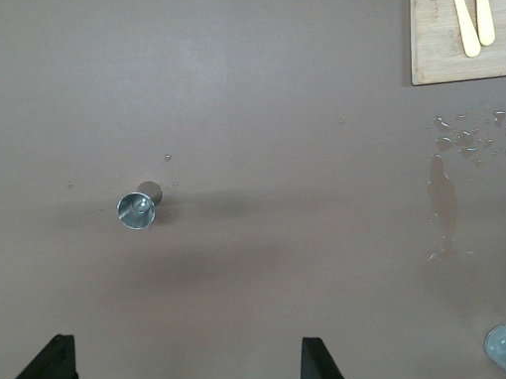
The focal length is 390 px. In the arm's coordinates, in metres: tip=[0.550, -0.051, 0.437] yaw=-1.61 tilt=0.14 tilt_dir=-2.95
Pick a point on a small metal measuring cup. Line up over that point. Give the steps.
Small metal measuring cup: at (137, 208)
Where the gripper would land: (198, 175)
Error right in the picture ≈ -0.082 m
Error up in the picture ≈ -0.027 m
Picture right, in the arm's axes = (cos(yaw), sin(yaw)) = (cos(-1.61), sin(-1.61)) = (-0.039, -0.999)
Picture up, in the arm's axes = (-sin(yaw), cos(yaw)) = (0.999, -0.039)
Move = error right * picture right + error up * picture up = -0.082 * (-0.039, -0.999) + (-0.027) * (0.999, -0.039) = (-0.024, 0.083) m
Target = tip + move = (0.550, -0.051) + (-0.024, 0.083) = (0.526, 0.032) m
Distance to move = sqrt((-0.024)^2 + 0.083^2) = 0.086 m
Lined up before moving (within 0.02 m)? 0.086 >= 0.02, so no
